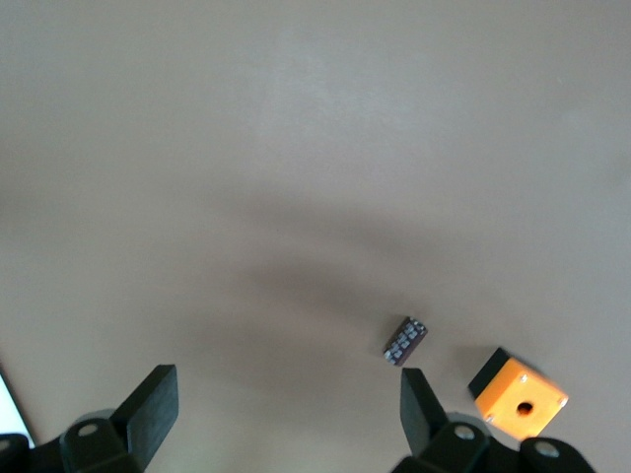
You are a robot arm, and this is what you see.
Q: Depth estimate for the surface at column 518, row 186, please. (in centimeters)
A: 47 cm
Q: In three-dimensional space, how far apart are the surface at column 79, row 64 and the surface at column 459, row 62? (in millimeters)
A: 453 mm
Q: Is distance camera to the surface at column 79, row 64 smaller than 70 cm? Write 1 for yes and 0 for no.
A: 1
